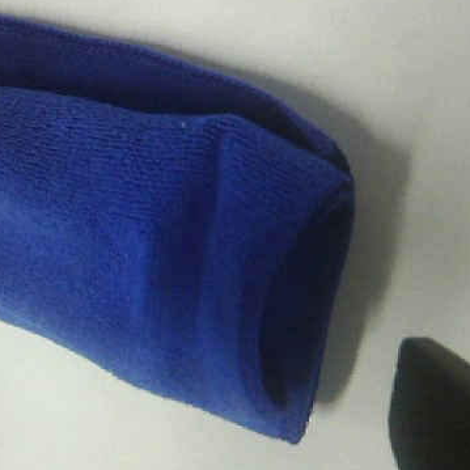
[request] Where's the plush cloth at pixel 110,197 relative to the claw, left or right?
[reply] left
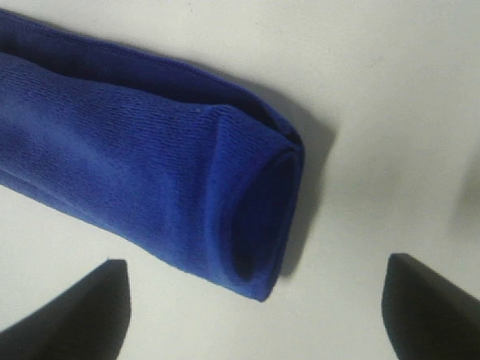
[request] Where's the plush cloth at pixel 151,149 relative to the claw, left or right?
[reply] left
